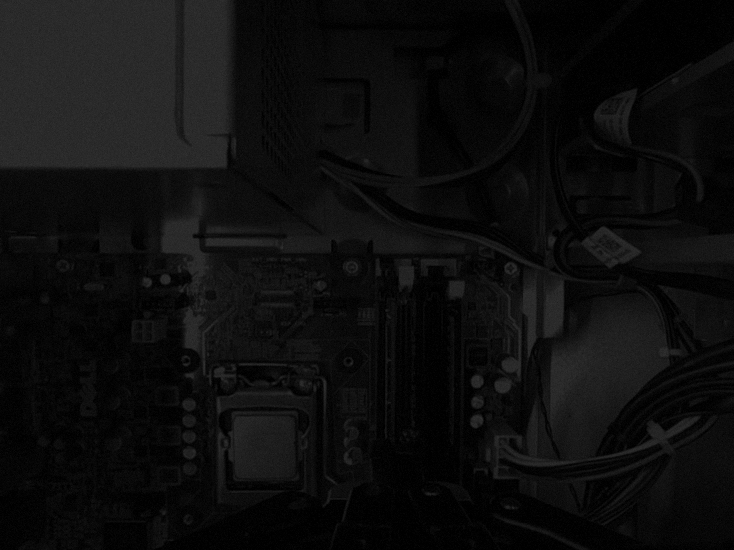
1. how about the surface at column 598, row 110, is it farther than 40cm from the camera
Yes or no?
No
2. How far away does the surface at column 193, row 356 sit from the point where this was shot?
Approximately 21cm
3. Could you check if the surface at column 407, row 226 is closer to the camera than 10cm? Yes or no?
No
